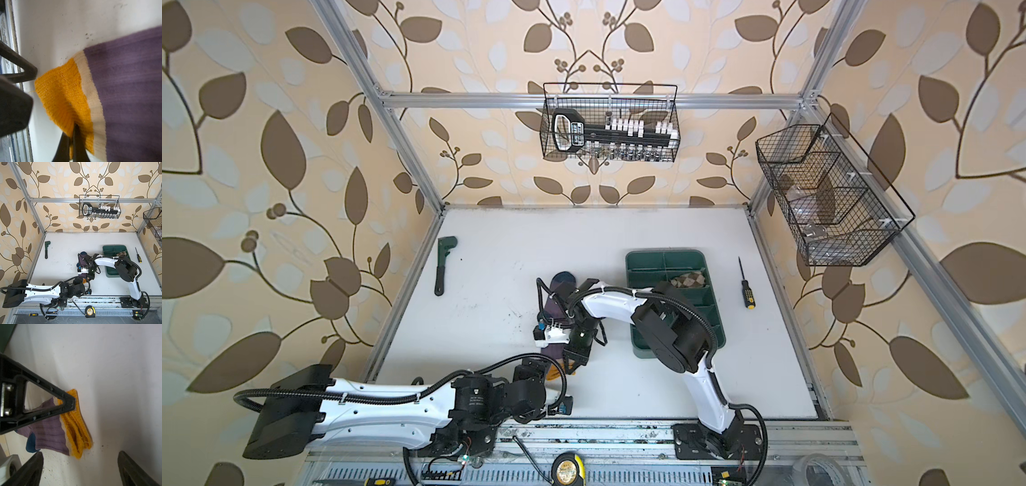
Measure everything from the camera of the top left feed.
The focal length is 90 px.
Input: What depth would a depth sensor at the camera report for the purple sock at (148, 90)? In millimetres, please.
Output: approximately 55 mm
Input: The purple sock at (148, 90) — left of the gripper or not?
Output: no
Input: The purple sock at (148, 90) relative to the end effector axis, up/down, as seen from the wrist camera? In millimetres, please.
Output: up by 56 mm
